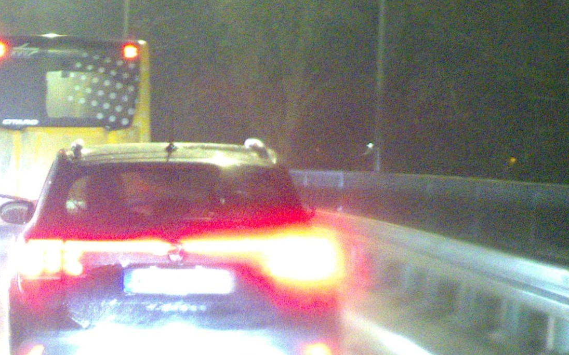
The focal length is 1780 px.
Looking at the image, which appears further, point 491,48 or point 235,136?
point 491,48

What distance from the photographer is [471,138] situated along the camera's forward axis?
30290 mm

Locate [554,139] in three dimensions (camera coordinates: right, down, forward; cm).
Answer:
(487, -69, 3223)

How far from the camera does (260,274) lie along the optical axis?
27.2 ft

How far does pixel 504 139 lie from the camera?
3132 cm

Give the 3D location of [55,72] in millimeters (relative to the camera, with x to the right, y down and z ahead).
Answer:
(-3169, -1448, 24623)

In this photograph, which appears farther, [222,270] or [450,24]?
[450,24]

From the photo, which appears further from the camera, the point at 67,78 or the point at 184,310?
the point at 67,78

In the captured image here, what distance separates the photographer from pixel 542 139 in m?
32.2

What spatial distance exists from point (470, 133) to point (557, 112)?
9.56m

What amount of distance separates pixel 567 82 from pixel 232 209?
26.1m

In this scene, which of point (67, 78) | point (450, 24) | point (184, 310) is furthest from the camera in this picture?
point (450, 24)

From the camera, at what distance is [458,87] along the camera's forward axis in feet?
103

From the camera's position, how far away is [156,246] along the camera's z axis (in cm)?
824

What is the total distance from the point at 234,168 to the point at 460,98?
23449mm

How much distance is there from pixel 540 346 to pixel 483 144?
1760 centimetres

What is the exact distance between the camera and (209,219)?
8.23 meters

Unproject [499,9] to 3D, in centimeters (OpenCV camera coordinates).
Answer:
(456, -354, 3784)

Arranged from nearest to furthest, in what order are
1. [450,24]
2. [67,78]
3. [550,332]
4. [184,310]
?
1. [184,310]
2. [550,332]
3. [67,78]
4. [450,24]

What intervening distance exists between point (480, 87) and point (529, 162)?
1.58m

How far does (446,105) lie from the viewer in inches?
1226

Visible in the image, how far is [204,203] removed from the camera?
27.1 ft

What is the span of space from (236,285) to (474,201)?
17.8m
